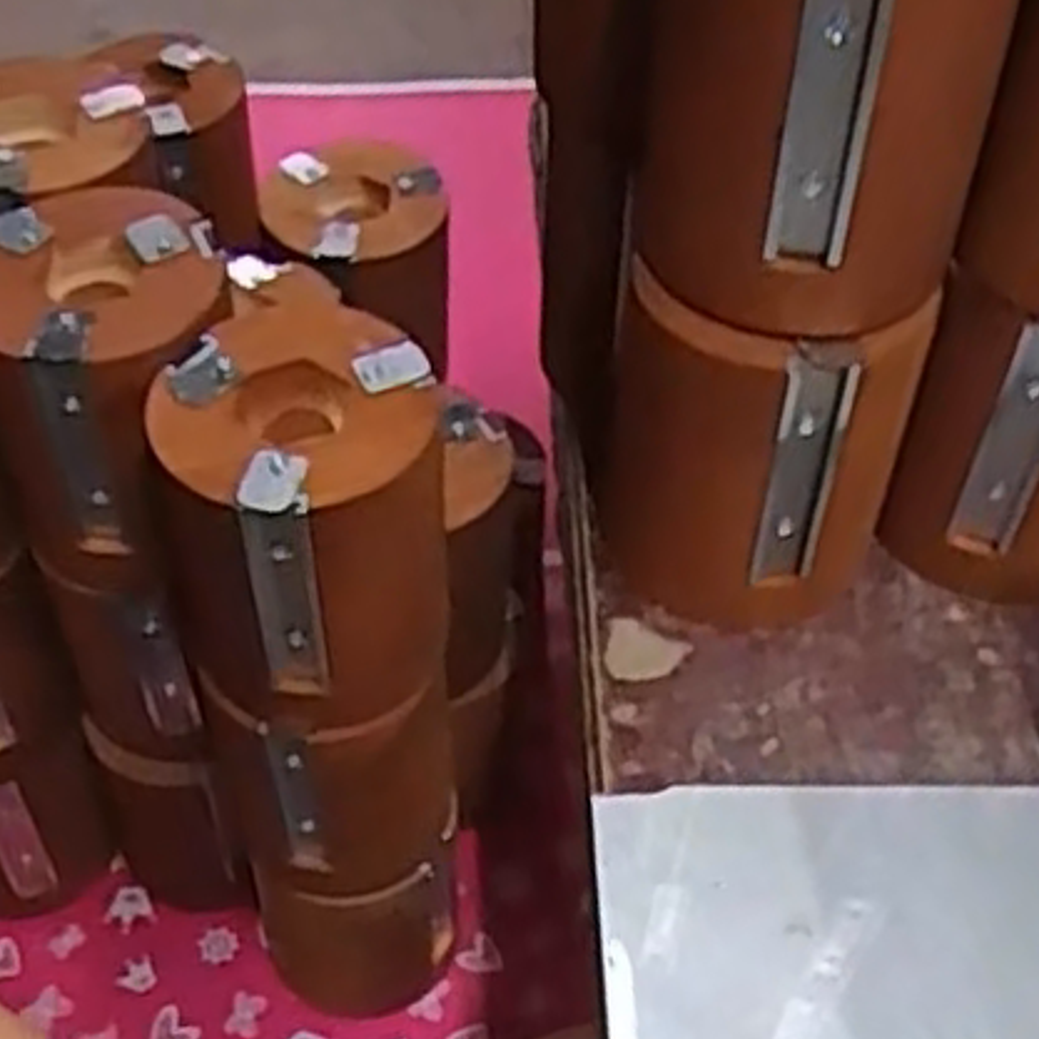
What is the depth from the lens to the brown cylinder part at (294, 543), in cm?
45.5
